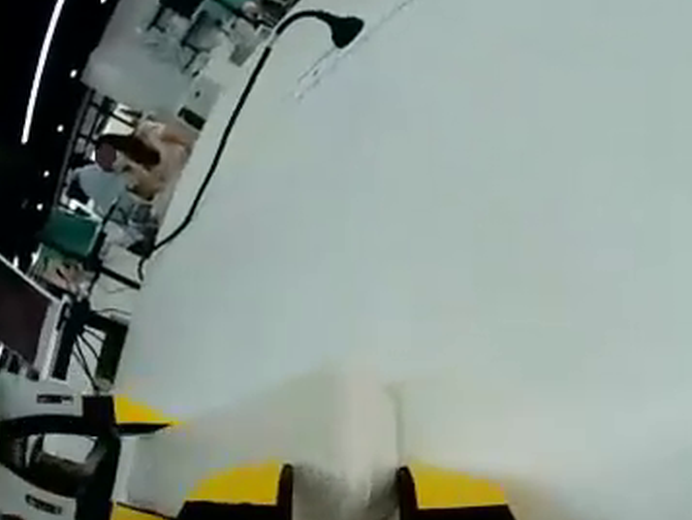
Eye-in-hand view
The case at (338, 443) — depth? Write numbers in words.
eleven centimetres
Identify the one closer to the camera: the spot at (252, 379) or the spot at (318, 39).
the spot at (252, 379)
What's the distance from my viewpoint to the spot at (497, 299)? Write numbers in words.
thirteen centimetres
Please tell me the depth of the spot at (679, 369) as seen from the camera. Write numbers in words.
seven centimetres
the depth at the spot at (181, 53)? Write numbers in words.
five hundred forty-four centimetres
